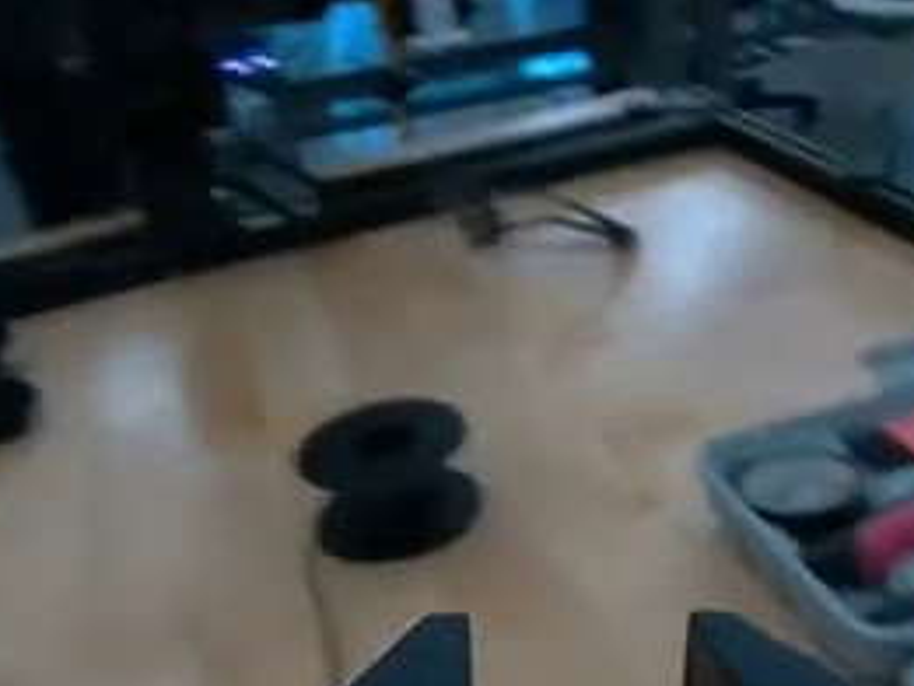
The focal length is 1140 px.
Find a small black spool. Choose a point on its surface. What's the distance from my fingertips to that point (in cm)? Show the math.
Where the fingertips would meet: at (586, 661), depth ~ 10.9 cm
Small black spool: at (372, 456), depth ~ 43.6 cm
Forward = object depth - fingertip depth = 43.6 - 10.9 = 32.7 cm
Right of the fingertips ~ -5.0 cm
Down from the fingertips ~ -2.3 cm
Total distance = sqrt(forward**2 + right**2 + down**2) = sqrt(32.7**2 + (-5.0)**2 + (-2.3)**2) = 33.2 cm
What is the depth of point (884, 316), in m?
0.526
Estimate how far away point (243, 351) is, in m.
0.604
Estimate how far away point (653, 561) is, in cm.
39.3
